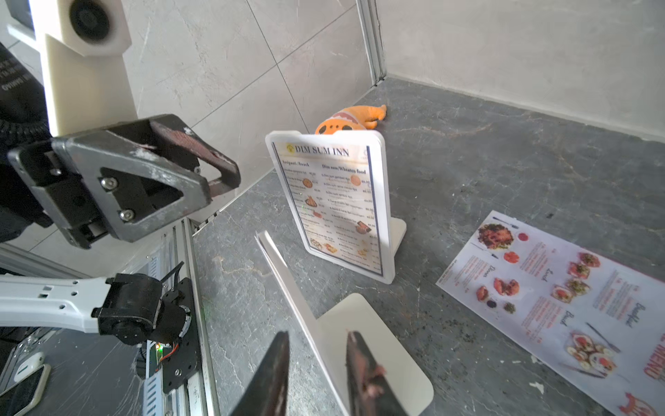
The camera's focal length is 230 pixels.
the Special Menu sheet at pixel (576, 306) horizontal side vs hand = Right
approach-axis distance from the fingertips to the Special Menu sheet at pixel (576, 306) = 12cm
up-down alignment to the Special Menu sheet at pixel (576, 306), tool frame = 12cm down
